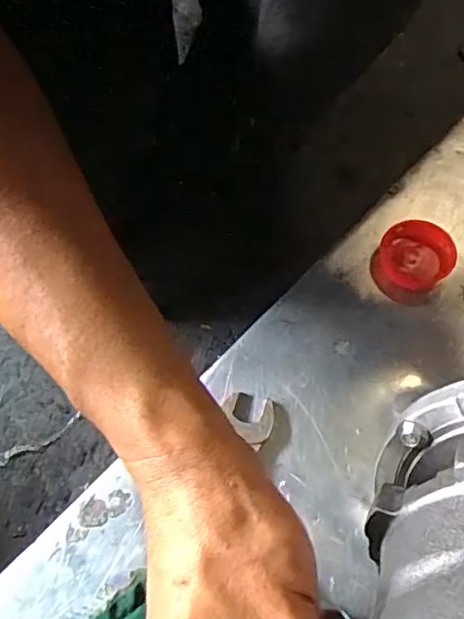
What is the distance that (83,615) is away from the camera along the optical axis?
31.3 cm

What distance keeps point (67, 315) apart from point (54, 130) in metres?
0.086

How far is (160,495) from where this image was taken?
0.211m

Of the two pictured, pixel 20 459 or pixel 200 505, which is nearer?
pixel 200 505

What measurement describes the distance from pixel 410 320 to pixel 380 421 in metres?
0.074

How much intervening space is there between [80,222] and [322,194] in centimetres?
29.4

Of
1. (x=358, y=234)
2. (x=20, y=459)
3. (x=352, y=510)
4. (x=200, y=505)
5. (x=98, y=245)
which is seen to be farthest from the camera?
(x=358, y=234)

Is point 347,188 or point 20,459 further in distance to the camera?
point 347,188

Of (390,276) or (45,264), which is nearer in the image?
(45,264)

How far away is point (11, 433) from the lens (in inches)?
15.09

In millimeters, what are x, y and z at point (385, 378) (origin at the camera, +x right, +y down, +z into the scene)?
(99, 44, 369)

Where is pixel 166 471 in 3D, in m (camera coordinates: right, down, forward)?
(-0.024, 0.059, 0.209)

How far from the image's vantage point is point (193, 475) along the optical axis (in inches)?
8.10

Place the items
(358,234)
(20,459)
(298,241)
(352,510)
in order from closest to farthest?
(352,510)
(20,459)
(358,234)
(298,241)

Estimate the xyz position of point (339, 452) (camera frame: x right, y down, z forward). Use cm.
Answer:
(6.6, 8.8, 35.2)

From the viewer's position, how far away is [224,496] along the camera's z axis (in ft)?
0.672

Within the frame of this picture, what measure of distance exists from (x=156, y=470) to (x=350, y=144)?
0.370 metres

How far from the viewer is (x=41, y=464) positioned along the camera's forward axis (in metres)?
0.376

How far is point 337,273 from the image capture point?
0.406m

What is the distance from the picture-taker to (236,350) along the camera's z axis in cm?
38.1

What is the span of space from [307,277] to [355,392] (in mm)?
90

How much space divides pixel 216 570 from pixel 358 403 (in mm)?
190

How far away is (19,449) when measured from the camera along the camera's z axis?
1.245 feet
